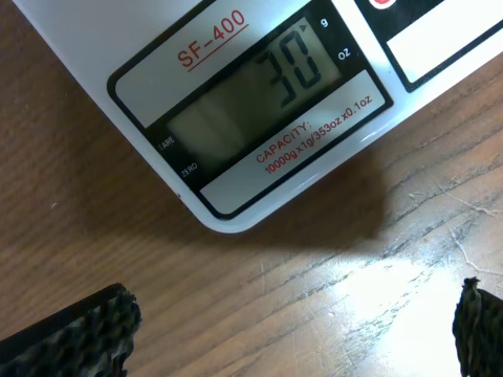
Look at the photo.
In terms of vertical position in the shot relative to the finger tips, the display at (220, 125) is further up.
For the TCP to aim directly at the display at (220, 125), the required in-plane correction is 2.3 cm to the left and 4.4 cm up.
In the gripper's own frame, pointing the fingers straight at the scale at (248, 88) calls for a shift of 1.4 cm to the left and 5.4 cm up.
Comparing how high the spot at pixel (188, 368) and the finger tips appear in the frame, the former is lower.
